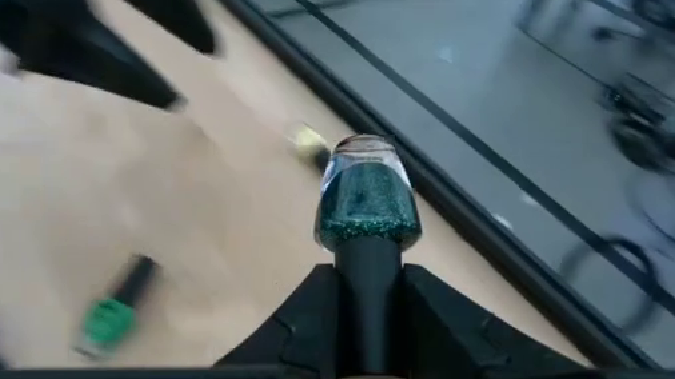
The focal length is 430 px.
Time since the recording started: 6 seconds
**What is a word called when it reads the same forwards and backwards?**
It is called a palindrome.

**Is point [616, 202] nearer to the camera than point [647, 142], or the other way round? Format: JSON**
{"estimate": "point [616, 202]"}

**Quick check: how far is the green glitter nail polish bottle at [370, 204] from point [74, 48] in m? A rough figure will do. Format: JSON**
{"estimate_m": 0.18}

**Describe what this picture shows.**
A black gripper holds a small bottle of dark green glitter by its black cap above a light tabletop, where other small bottles lie blurred.

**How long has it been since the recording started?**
6 seconds

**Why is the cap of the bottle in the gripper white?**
It isn't white; it's black.

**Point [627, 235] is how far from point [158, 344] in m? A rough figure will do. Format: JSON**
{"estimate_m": 1.71}

